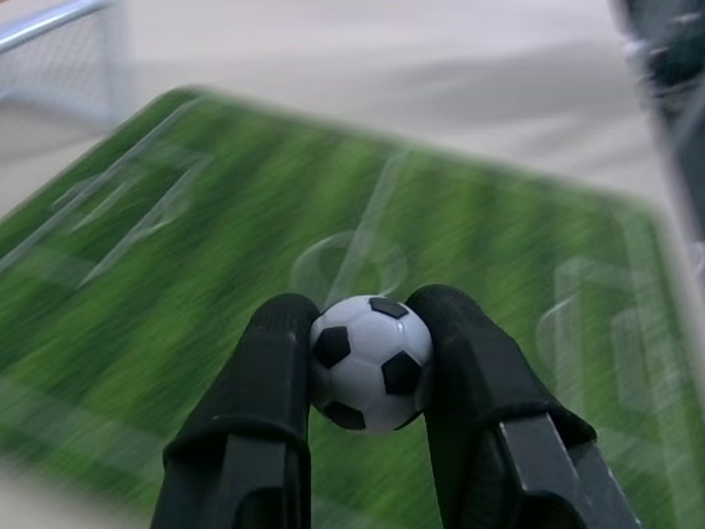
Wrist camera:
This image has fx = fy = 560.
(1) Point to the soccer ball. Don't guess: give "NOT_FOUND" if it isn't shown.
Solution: 369,363
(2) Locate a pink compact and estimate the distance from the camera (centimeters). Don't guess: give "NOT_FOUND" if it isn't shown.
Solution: NOT_FOUND
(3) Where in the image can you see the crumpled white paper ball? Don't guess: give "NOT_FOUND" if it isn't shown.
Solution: NOT_FOUND
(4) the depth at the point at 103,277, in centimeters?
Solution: Approximately 18.5 centimeters.
